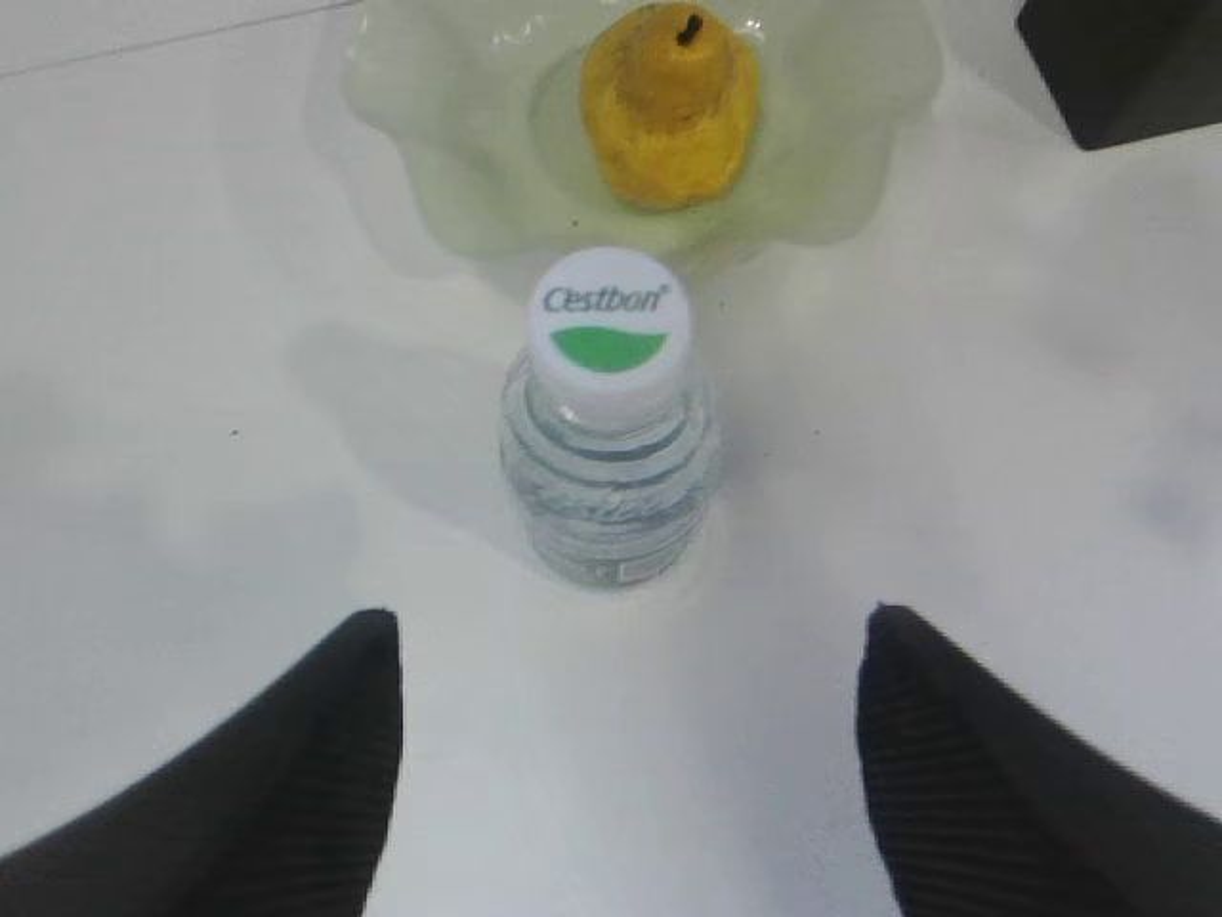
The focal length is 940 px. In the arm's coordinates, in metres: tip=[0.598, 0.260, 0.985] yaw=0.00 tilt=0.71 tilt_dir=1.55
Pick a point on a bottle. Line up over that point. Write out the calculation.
Bottle: at (608, 425)
Spot straight below the gripper: (609, 733)
Error right in the image ≈ -0.002 m
Error up in the image ≈ 0.052 m
Image right, in the arm's axes = (cos(yaw), sin(yaw)) = (cos(0.00), sin(0.00)) = (1.000, 0.000)
Image up, in the arm's axes = (-sin(yaw), cos(yaw)) = (0.000, 1.000)
Move = error right × image right + error up × image up = -0.002 × (1.000, 0.000) + 0.052 × (0.000, 1.000) = (-0.002, 0.052) m
Target = tip + move = (0.598, 0.260) + (-0.002, 0.052) = (0.596, 0.312) m
Length of the move = √((-0.002)² + 0.052²) = 0.052 m
Already lined up (within 0.02 m)? 0.052 ≥ 0.02, so no
